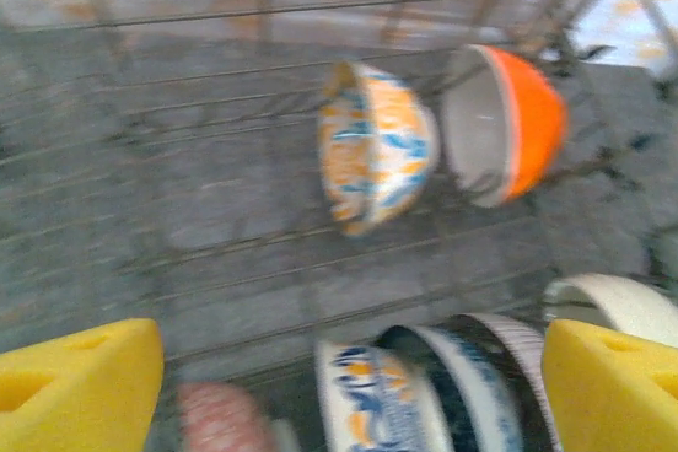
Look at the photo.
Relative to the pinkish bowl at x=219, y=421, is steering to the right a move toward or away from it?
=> away from
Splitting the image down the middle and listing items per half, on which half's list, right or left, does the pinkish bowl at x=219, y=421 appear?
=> left
